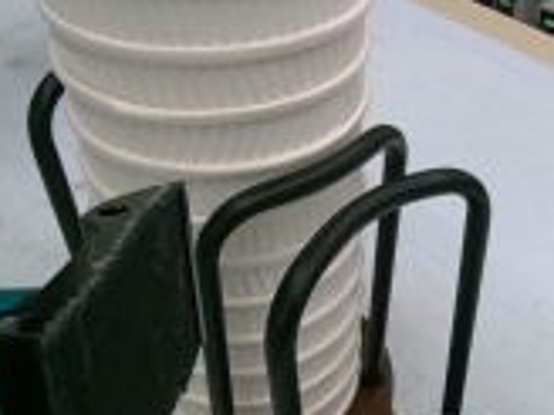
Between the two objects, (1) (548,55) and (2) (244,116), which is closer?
(2) (244,116)

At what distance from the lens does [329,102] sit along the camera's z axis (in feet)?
0.580

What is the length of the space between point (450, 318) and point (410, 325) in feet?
0.060

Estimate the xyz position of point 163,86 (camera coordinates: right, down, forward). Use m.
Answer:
(-0.023, -0.025, 0.164)

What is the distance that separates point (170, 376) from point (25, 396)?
28 millimetres

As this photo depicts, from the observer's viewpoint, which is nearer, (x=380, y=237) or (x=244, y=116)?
(x=244, y=116)

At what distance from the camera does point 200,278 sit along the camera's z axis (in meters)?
0.180

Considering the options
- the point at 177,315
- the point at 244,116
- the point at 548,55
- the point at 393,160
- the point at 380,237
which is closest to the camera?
the point at 177,315

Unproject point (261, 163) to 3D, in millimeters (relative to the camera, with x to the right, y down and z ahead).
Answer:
(-3, -10, 175)

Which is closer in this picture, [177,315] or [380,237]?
[177,315]

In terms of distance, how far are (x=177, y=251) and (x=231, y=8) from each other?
6.7 centimetres

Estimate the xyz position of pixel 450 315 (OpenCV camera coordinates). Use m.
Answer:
(0.075, 0.047, 0.308)

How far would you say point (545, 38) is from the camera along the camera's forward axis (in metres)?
0.529

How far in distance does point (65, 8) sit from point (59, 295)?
0.101 metres

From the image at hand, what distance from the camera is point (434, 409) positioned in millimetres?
270

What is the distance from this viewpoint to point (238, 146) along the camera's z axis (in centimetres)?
17.2

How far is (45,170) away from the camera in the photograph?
223 mm

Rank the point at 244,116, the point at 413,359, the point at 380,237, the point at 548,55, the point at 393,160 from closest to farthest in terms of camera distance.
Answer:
the point at 244,116 < the point at 393,160 < the point at 380,237 < the point at 413,359 < the point at 548,55

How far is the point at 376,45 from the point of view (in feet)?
1.664

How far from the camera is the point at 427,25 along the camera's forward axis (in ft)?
1.738

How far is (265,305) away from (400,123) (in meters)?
0.252

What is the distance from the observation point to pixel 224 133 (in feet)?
0.558

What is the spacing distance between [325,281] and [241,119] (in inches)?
2.50
